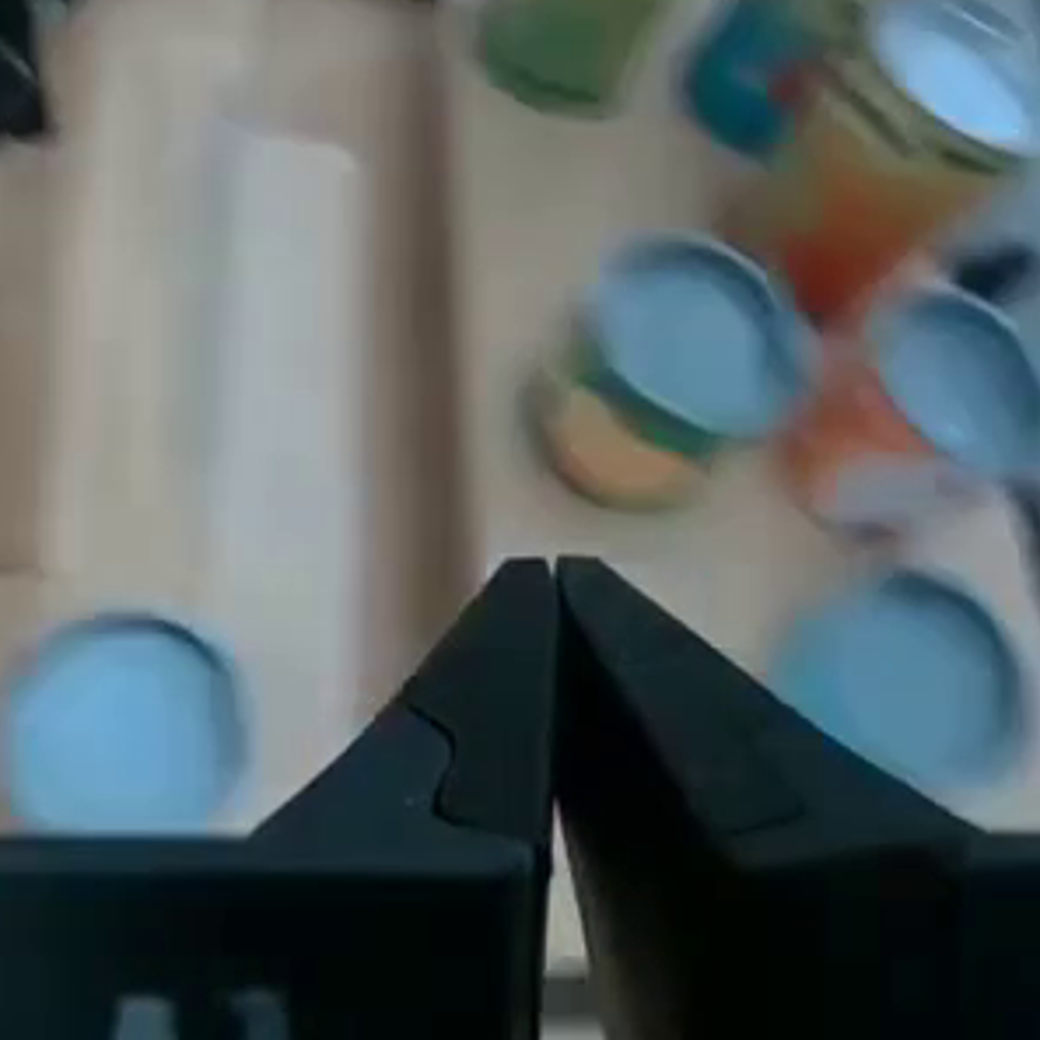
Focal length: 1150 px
1. What's the actual width across the can located at column 677, row 372? (Unit: inches) No need to be exact. Digits only.
2
2. Range to the can located at column 677, row 372? (Unit: inches) No need to be exact. Digits only.
12
3. Estimate the physical length of the can located at column 677, row 372 from the picture. (Unit: inches) No need to be exact. Digits only.
3
